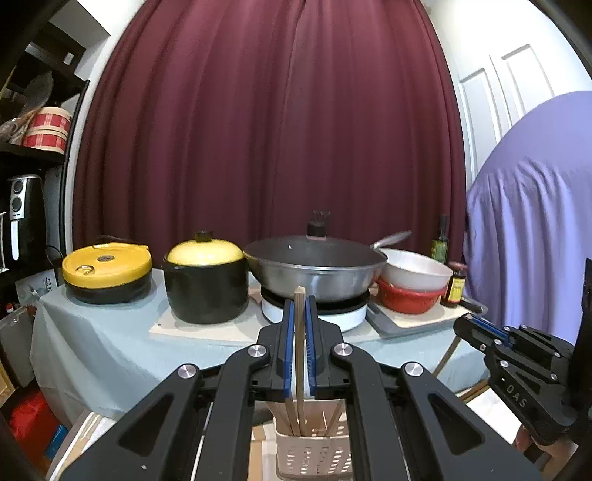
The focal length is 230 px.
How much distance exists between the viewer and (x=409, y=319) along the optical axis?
0.503m

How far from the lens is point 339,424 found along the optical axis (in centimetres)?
19.6

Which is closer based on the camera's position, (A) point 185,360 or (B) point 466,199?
(A) point 185,360

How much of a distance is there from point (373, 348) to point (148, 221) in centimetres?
89.1

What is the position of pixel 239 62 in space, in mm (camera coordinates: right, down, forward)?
(-247, -773, 678)

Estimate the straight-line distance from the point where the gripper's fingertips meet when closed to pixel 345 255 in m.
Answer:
0.330

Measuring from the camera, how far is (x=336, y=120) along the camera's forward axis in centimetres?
77.3

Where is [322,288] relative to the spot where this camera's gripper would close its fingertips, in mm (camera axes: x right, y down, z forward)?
(43, 38, 277)

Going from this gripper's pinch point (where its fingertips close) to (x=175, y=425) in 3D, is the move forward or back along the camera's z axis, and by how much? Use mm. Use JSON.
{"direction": "back", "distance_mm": 90}

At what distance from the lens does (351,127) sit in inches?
32.06

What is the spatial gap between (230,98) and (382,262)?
31.82 inches

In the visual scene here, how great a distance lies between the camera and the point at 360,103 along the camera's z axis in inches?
31.00

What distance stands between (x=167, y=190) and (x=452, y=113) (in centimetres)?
122.9

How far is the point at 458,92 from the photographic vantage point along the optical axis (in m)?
0.738

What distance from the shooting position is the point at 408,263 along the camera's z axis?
65.9cm

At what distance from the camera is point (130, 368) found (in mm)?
316

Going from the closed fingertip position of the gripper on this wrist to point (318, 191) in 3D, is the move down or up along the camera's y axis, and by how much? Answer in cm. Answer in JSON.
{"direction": "up", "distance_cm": 25.3}

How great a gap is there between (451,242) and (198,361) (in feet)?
3.071

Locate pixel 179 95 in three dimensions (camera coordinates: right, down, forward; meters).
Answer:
(-0.498, -0.638, 0.685)

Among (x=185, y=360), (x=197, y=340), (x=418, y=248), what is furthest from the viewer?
(x=418, y=248)

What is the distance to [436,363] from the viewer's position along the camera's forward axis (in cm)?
38.8

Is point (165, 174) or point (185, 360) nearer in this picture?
point (185, 360)

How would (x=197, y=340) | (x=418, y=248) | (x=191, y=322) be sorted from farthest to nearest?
1. (x=418, y=248)
2. (x=191, y=322)
3. (x=197, y=340)

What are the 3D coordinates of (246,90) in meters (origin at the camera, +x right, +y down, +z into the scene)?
(-0.210, -0.635, 0.732)

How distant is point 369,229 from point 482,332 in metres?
0.790

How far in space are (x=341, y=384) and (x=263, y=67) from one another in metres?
1.055

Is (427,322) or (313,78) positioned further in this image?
(313,78)
